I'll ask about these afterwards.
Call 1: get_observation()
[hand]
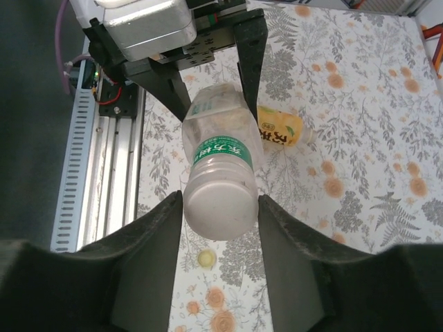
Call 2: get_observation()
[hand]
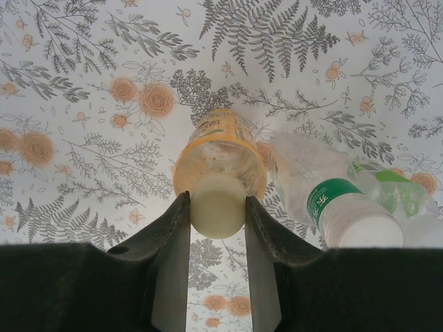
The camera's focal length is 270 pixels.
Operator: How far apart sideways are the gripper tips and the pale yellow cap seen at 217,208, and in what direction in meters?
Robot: left by 0.001
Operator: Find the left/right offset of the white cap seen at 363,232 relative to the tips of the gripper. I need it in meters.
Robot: right by 0.081
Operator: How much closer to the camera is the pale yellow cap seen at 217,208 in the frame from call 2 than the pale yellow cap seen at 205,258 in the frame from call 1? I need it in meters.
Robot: 0.323
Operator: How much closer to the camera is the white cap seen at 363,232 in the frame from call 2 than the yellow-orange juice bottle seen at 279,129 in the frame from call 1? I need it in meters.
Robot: 0.356
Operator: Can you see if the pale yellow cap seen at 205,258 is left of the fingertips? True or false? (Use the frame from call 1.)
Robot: true
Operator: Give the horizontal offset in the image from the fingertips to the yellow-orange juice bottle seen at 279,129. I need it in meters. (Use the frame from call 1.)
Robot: right by 0.105
